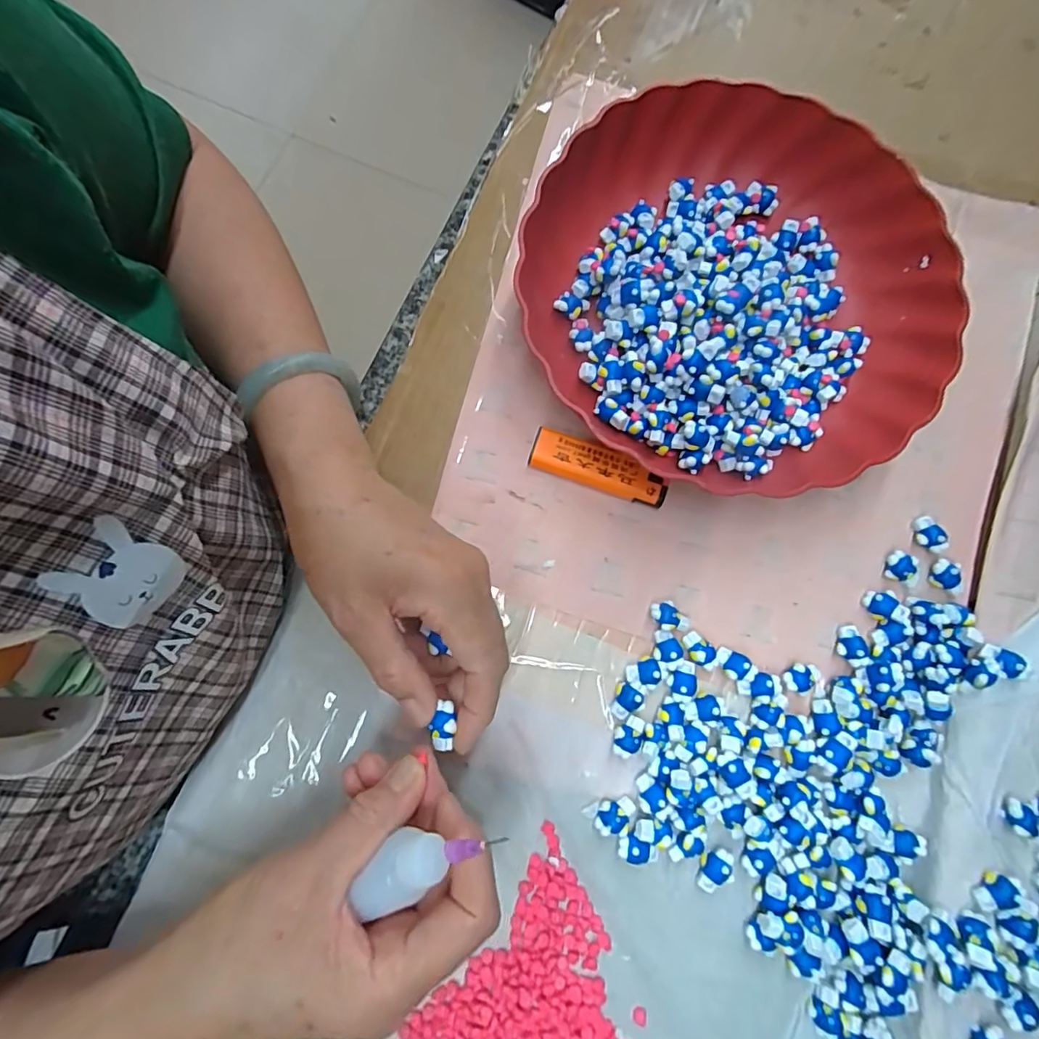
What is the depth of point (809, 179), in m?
0.296
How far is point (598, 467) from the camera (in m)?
0.303
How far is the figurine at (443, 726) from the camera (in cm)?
24.0
